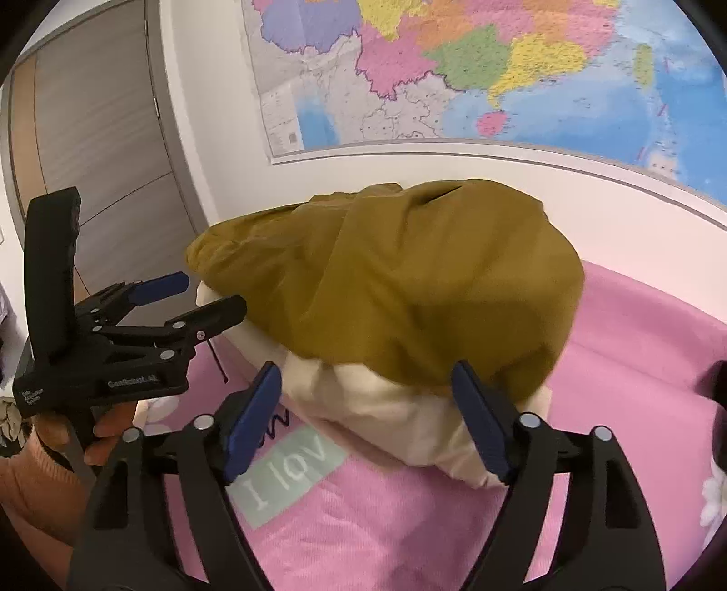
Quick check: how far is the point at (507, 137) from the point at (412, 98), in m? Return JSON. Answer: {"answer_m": 0.115}
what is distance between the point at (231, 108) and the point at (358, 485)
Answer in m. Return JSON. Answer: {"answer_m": 0.770}
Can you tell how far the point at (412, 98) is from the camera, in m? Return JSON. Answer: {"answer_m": 0.252}
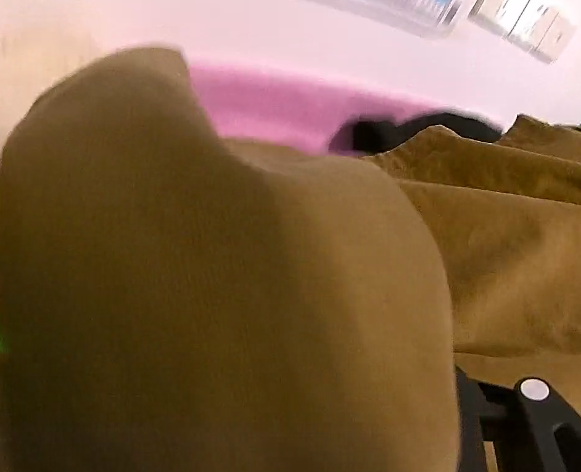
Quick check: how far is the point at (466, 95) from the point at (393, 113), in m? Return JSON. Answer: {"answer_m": 0.135}
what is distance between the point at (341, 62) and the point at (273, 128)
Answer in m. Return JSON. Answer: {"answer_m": 0.105}
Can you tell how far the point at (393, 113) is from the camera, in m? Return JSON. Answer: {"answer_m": 0.430}
